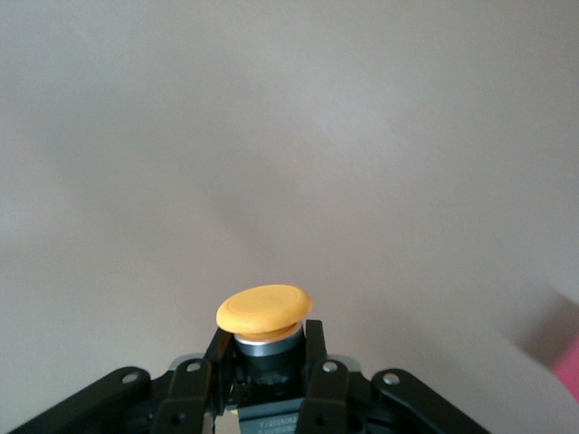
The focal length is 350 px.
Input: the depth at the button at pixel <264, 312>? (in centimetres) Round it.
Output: Maybe 13 cm.
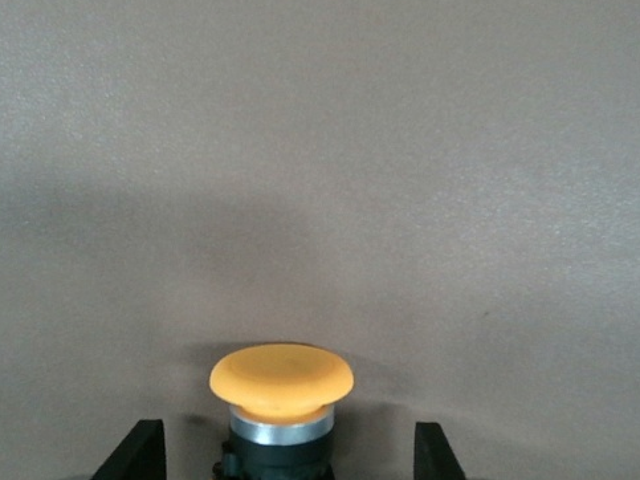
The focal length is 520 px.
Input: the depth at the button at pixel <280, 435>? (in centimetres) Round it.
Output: Maybe 13 cm.
